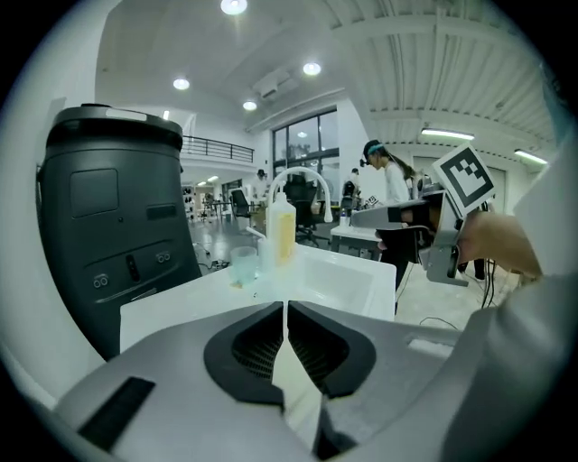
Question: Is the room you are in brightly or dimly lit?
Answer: Brightly lit

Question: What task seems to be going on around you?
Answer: Someone seems to be using a hand-held gripper at a mock sink, perhaps to record a cleaning task.

Question: Pick the nearer of the basin at (348, 280) and pixel (336, 255).
Answer: That would be the basin at (348, 280).

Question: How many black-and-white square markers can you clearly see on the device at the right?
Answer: One

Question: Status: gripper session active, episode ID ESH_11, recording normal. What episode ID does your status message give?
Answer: ESH_11

